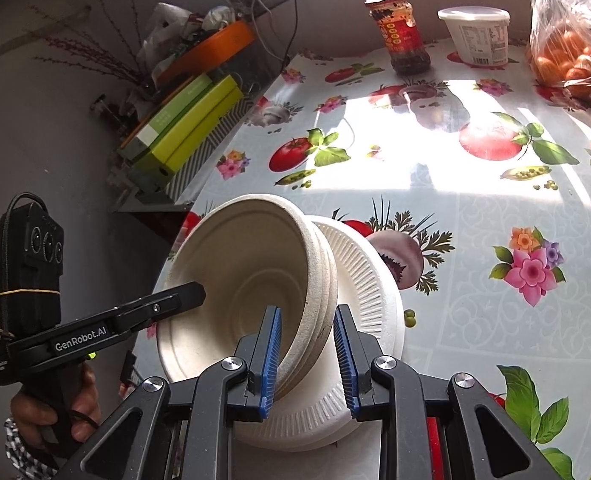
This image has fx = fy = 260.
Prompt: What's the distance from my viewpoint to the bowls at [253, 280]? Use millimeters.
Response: 190 millimetres

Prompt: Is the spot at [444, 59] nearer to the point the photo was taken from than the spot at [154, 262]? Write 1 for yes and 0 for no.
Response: 1

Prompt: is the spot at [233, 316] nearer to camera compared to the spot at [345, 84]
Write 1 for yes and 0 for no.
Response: 1

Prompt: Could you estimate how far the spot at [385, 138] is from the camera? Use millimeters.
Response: 260 millimetres

